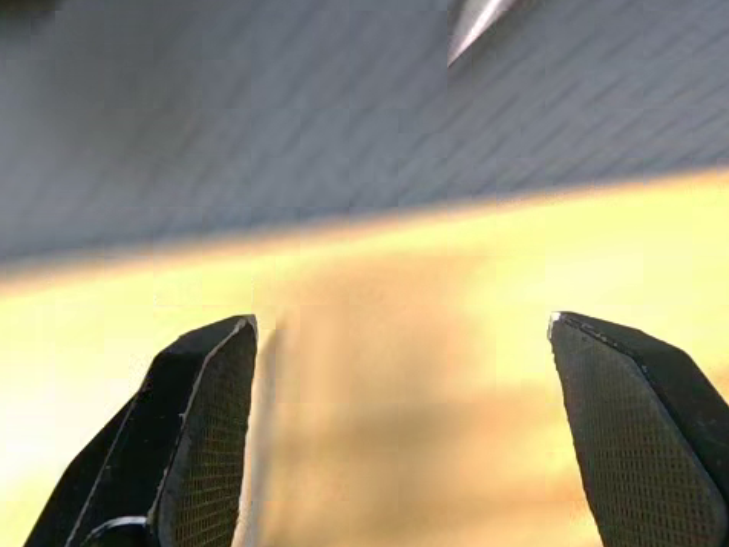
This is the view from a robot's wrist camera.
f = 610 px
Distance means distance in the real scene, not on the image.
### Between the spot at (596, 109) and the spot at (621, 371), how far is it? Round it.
The real-world distance between the spot at (621, 371) and the spot at (596, 109) is approximately 9 inches.

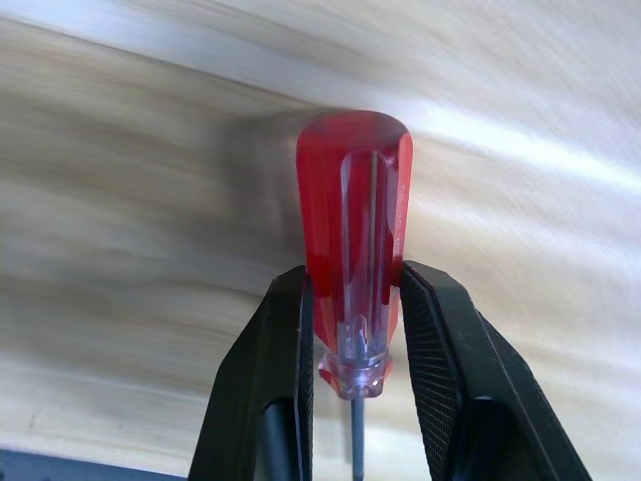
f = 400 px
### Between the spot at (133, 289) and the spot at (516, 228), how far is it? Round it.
The real-world distance between the spot at (516, 228) and the spot at (133, 289) is approximately 4 inches.

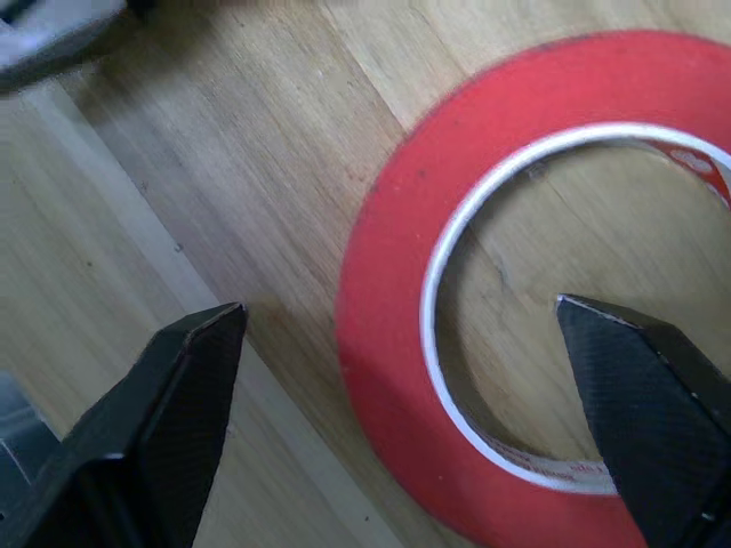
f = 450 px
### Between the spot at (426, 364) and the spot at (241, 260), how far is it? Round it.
The real-world distance between the spot at (241, 260) and the spot at (426, 364) is approximately 2 inches.

